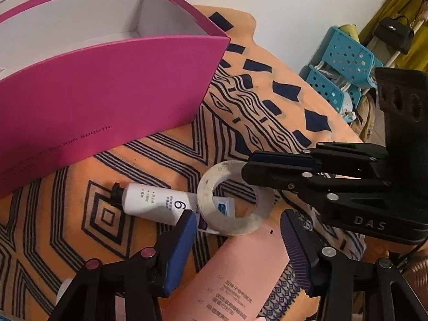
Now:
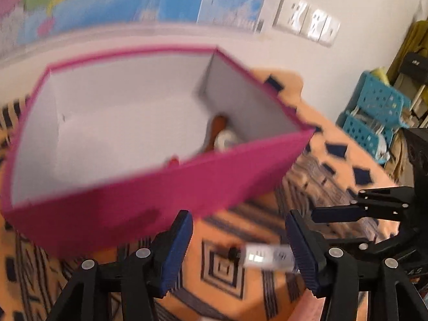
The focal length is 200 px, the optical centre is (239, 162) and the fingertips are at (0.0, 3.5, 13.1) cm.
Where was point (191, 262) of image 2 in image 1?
[73, 208]
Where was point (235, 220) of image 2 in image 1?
[132, 154]
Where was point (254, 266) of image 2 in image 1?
[142, 215]
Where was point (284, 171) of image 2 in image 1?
[202, 95]
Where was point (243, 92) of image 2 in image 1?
[165, 16]
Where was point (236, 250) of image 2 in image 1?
[120, 192]
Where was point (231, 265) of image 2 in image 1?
[117, 213]
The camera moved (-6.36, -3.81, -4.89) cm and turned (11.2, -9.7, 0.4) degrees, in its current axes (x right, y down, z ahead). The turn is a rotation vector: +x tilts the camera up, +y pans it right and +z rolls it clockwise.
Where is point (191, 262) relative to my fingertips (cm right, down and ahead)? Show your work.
Same point in image 1: (73, 208)
Lens distortion: too large to triangulate
Depth ≈ 17.6 cm
Right of the camera ≈ -4.7 cm
Down from the camera ≈ 9.9 cm
Offset = (right, down, depth) - fingertips = (-4.7, 9.9, 17.6) - (0.0, 3.5, 13.1) = (-4.7, 6.4, 4.5) cm
Would the fingertips close on that exact spot? no
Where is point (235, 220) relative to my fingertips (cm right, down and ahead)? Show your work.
Same point in image 1: (132, 154)
Lens distortion: too large to triangulate
Depth ≈ 22.5 cm
Right of the camera ≈ -0.4 cm
Down from the camera ≈ 6.7 cm
Offset = (right, down, depth) - fingertips = (-0.4, 6.7, 22.5) - (0.0, 3.5, 13.1) = (-0.4, 3.2, 9.4) cm
Would the fingertips close on that exact spot? no
